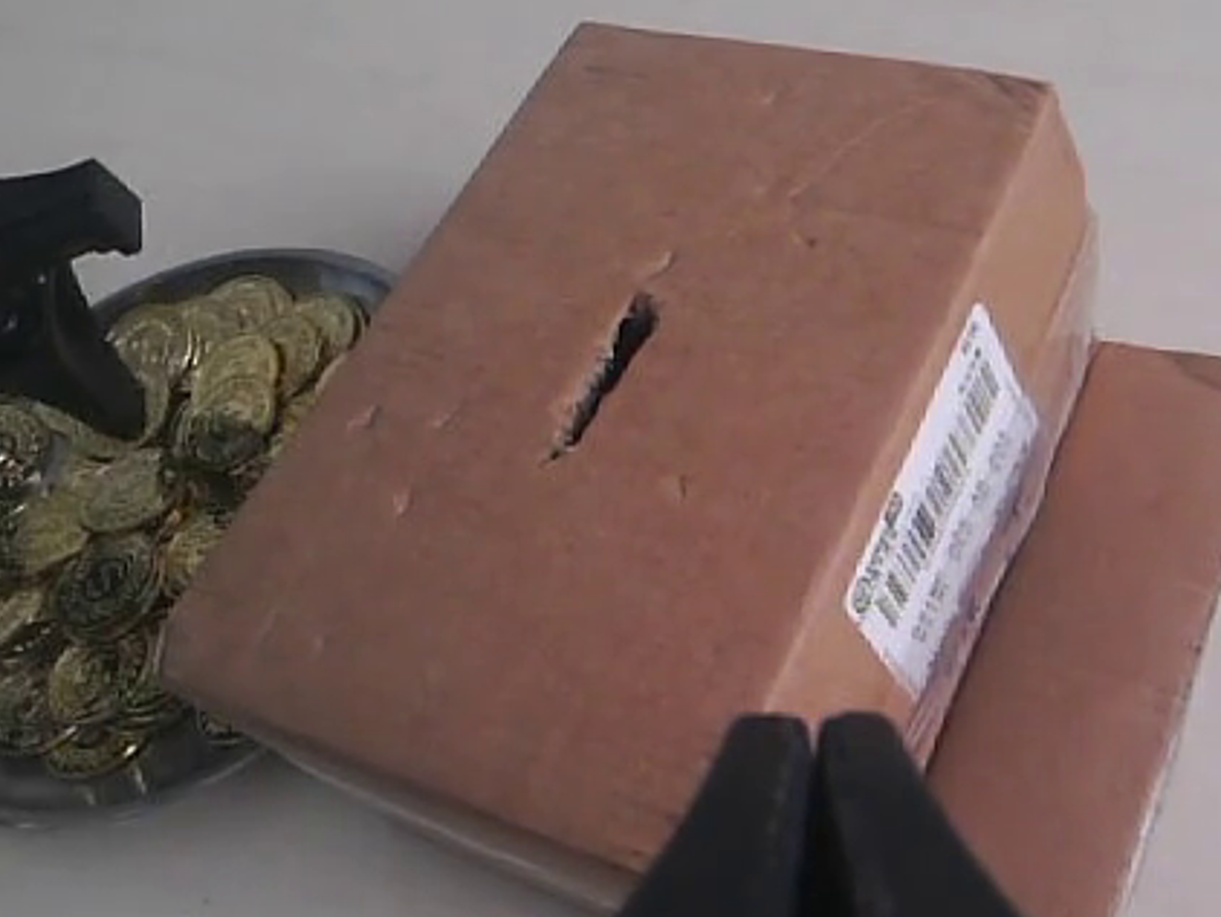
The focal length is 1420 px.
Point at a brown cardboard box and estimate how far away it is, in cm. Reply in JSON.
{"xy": [736, 313], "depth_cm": 30.6}
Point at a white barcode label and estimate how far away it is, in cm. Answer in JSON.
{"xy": [973, 438], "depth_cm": 30.9}
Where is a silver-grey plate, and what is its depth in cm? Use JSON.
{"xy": [30, 785], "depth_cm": 40.5}
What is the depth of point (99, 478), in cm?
46.5
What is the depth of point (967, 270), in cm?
29.8
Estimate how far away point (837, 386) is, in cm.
28.9
